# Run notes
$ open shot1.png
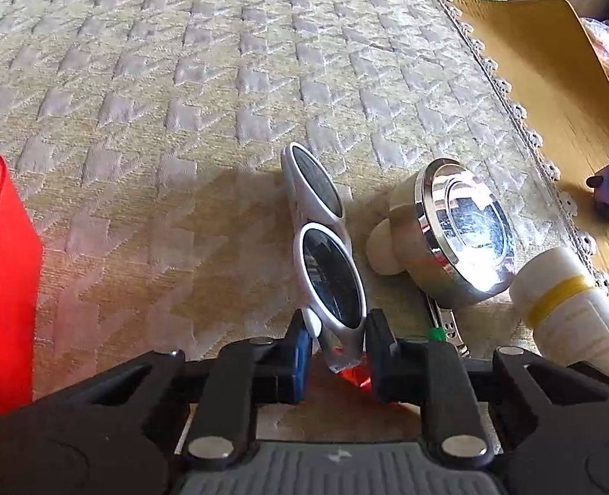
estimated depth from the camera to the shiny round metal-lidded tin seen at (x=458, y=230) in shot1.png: 19.4 cm
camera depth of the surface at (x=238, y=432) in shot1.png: 6.5 cm
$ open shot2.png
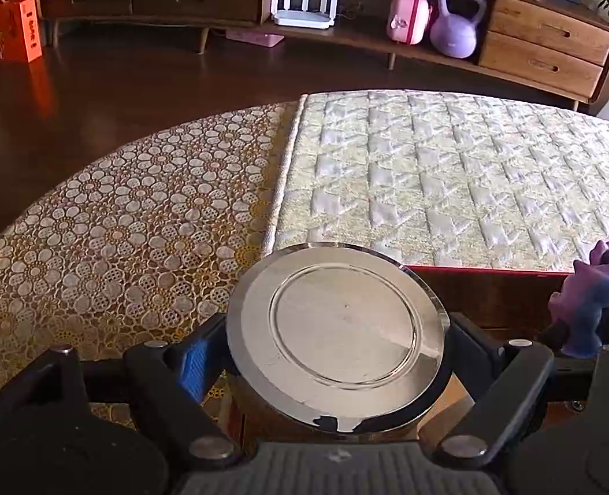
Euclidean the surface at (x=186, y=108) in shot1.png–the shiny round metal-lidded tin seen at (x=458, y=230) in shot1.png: 17.5 cm
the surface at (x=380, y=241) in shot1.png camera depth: 21.1 cm
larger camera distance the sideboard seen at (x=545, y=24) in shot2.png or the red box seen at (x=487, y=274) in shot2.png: the sideboard
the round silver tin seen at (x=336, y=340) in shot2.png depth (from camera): 12.4 cm
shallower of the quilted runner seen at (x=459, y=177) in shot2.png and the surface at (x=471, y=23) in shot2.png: the quilted runner seen at (x=459, y=177) in shot2.png
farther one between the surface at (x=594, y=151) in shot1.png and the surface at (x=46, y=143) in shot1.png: the surface at (x=594, y=151) in shot1.png
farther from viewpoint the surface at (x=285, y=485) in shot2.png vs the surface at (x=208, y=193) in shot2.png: the surface at (x=208, y=193) in shot2.png
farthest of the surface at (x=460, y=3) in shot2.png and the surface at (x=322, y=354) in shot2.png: the surface at (x=460, y=3) in shot2.png
